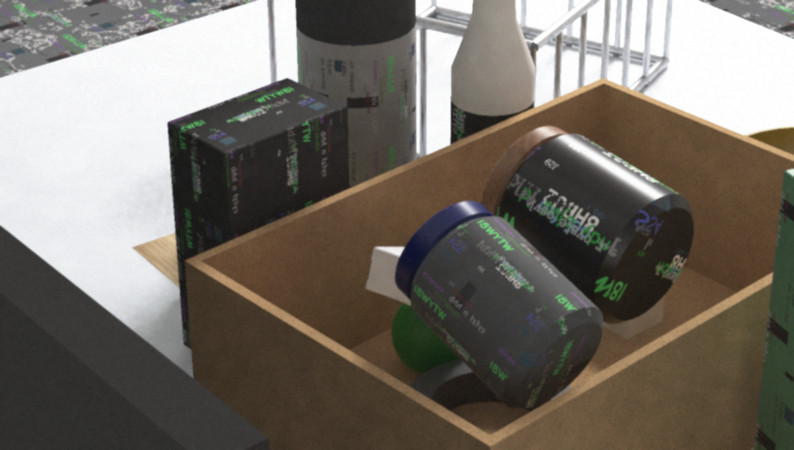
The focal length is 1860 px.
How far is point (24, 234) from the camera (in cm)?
139.7
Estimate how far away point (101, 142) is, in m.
1.531
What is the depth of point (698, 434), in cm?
110.4
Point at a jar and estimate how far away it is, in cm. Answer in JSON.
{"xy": [593, 218], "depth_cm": 109.3}
